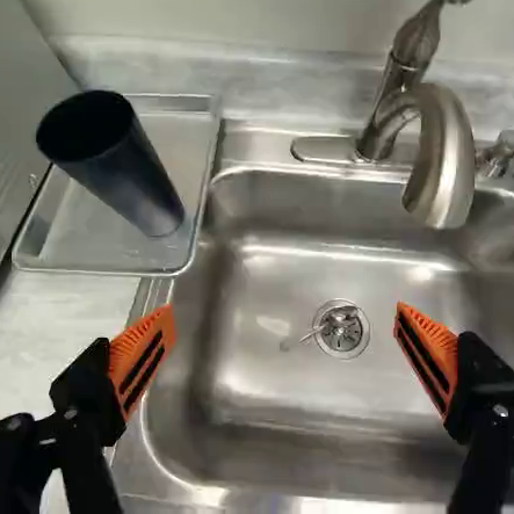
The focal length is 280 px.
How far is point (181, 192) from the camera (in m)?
0.418
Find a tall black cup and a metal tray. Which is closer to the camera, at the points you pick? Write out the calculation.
Tall black cup: pixel (92, 136), depth ≈ 29.0 cm
Metal tray: pixel (71, 232), depth ≈ 39.0 cm
Depths: 29.0 < 39.0
Answer: tall black cup
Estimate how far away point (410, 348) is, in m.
0.161
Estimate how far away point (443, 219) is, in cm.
21.0
